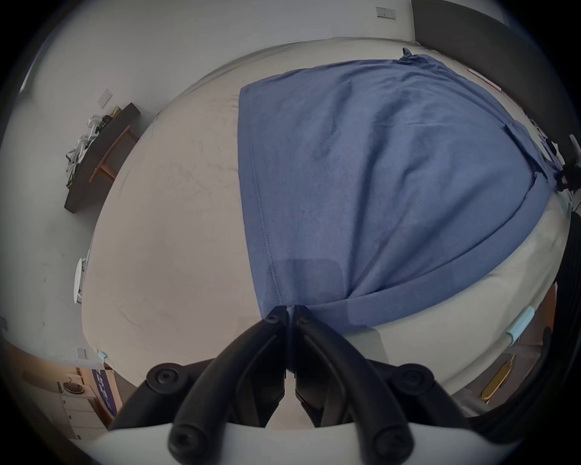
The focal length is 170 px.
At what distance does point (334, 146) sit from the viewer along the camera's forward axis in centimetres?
15.4

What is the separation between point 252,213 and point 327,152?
9.2 cm

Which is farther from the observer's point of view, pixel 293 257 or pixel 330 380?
pixel 293 257

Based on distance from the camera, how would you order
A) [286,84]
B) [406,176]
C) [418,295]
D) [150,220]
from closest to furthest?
[418,295] < [406,176] < [150,220] < [286,84]

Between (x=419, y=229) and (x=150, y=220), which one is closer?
(x=419, y=229)

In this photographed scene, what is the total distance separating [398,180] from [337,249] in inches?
3.24

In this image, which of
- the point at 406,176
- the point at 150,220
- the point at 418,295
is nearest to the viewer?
the point at 418,295

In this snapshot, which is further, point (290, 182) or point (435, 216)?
point (290, 182)

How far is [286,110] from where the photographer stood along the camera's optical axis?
0.204 meters

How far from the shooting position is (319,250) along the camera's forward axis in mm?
124

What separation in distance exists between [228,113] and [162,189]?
0.620 ft

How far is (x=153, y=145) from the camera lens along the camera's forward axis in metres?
0.372

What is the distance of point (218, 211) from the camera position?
0.537 ft

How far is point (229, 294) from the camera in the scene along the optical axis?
5.02 inches

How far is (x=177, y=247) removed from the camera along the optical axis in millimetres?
162

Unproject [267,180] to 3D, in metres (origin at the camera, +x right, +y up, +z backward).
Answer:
(-0.023, 0.051, -0.159)

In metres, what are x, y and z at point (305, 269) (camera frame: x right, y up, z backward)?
(0.011, -0.026, -0.121)

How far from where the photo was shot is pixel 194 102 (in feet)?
1.449

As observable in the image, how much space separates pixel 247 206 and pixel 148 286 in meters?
0.161

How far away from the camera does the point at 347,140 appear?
152 mm

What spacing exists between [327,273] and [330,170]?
0.090 m

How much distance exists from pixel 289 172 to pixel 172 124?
52.7cm

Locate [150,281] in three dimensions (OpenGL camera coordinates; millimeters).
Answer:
(-169, -58, -157)
